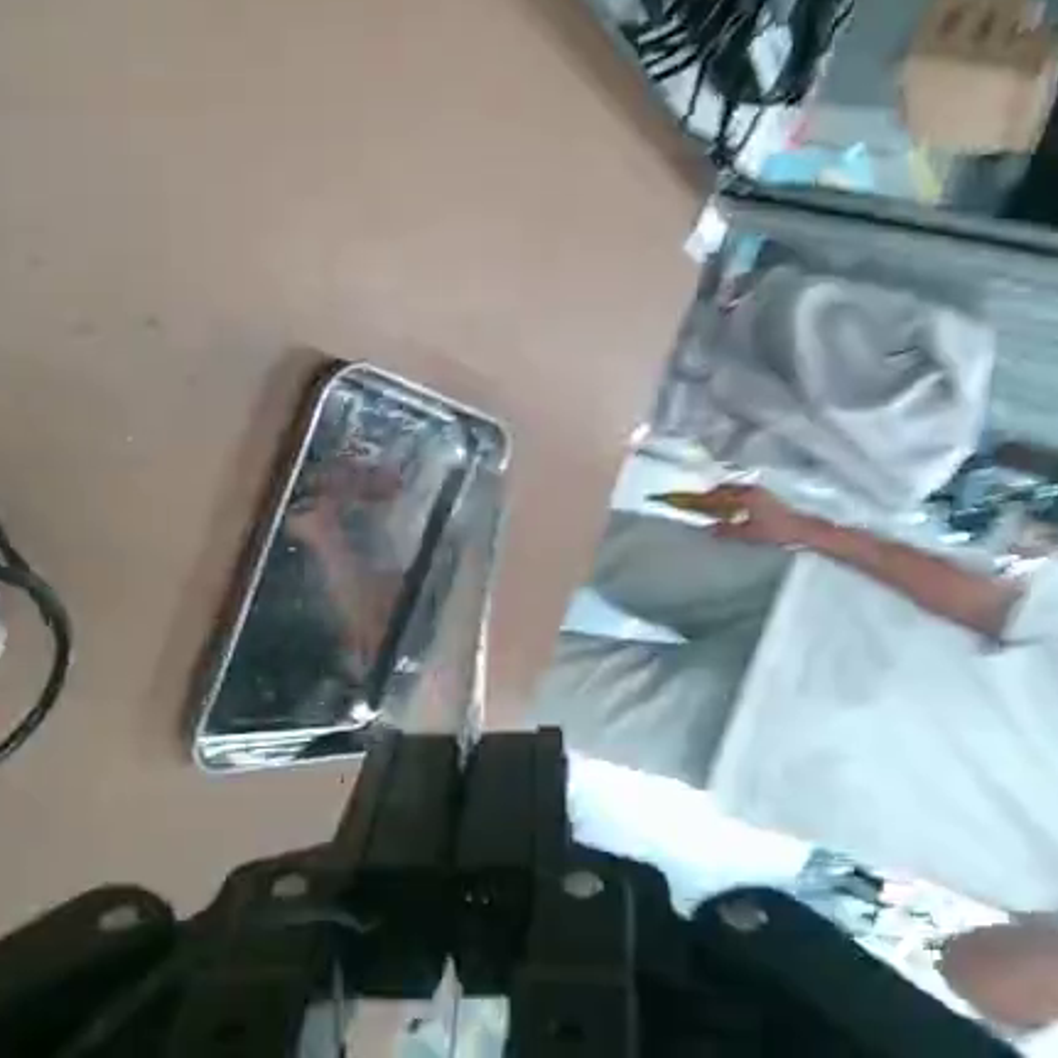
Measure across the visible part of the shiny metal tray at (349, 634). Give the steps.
Actual size ≈ 27.2 cm
Opposite edges: (324, 758), (424, 388)
Size in pixels = √((424 - 324)² + (758 - 388)²) = 383 px
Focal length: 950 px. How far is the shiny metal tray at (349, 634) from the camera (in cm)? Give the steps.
Distance = focal length · actual size / size in pixels = 950 · 27.2 / 383 = 67.5 cm
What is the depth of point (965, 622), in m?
1.227
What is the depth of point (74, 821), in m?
0.519
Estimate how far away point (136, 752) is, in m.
0.540
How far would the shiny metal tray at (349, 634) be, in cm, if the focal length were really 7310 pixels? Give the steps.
Distance = focal length · actual size / size in pixels = 7310 · 27.2 / 383 = 519.1 cm
